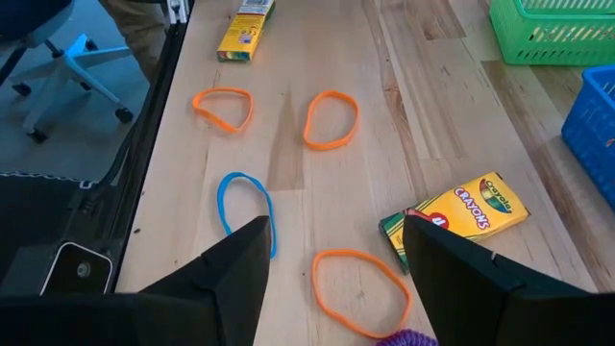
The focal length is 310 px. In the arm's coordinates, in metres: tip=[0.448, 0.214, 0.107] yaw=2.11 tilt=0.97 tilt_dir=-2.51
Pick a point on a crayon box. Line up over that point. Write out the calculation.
Crayon box: at (456, 215)
Going straight down, the gripper lands at: (351, 298)
Gap right in the picture ≈ 0.076 m
Gap up in the picture ≈ 0.050 m
Picture right, in the arm's axes = (cos(yaw), sin(yaw)) = (cos(2.11), sin(2.11)) = (-0.513, 0.858)
Picture up, in the arm's axes = (-sin(yaw), cos(yaw)) = (-0.858, -0.513)
Move = gap right · picture right + gap up · picture up = 0.076 · (-0.513, 0.858) + 0.050 · (-0.858, -0.513) = (-0.082, 0.040) m
Goal = tip + move = (0.448, 0.214) + (-0.082, 0.040) = (0.366, 0.254) m
Length of the move = √((-0.082)² + 0.040²) = 0.091 m
Lined up to begin with (within 0.02 m)? 0.091 ≥ 0.02, so no
